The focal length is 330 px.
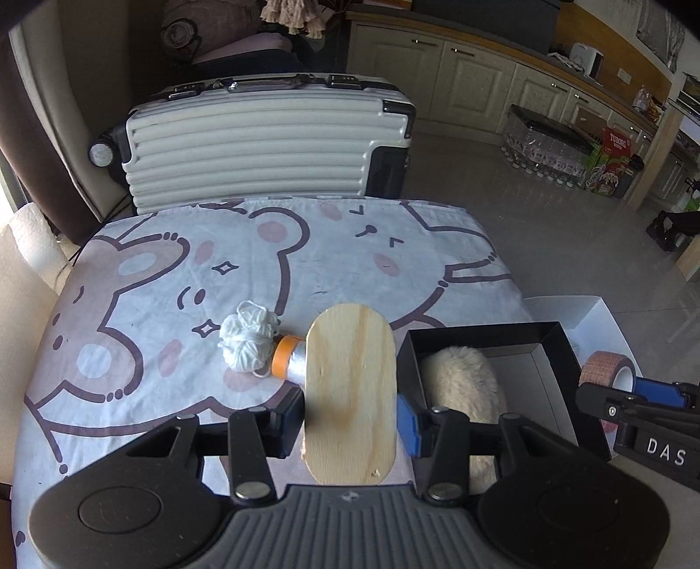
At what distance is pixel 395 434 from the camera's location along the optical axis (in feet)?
0.455

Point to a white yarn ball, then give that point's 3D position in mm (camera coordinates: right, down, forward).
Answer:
(246, 343), at (-100, 23, 311)

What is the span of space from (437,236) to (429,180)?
579 mm

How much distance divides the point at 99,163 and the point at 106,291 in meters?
0.224

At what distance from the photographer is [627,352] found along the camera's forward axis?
1.568 ft

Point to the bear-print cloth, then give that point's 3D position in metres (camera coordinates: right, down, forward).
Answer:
(262, 245), at (-0.124, -0.107, 0.449)

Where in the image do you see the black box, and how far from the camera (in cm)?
(490,337), 33.0 cm

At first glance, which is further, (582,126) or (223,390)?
(582,126)

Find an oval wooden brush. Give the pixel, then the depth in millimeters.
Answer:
(350, 385), 142 millimeters

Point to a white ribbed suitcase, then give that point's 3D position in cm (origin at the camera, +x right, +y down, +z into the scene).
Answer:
(262,144), at (-13.2, -26.7, 43.4)

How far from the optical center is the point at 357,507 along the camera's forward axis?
2.22 inches

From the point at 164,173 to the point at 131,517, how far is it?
1.777ft

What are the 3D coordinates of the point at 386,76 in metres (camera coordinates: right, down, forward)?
(0.146, -0.948, 1.006)

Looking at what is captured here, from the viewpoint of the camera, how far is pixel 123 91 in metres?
0.448

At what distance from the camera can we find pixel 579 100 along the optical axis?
1.014 meters

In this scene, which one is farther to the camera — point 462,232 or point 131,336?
point 462,232

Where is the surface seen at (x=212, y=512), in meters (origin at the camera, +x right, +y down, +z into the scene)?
(-0.026, 0.037, 0.051)

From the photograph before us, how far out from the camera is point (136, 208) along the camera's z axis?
496 millimetres

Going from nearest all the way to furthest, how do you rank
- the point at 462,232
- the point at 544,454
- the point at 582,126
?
the point at 544,454 → the point at 462,232 → the point at 582,126

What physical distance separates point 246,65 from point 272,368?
1.941 feet

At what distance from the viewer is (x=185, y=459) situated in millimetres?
69

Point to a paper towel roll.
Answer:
(26, 245)

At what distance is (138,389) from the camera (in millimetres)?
303
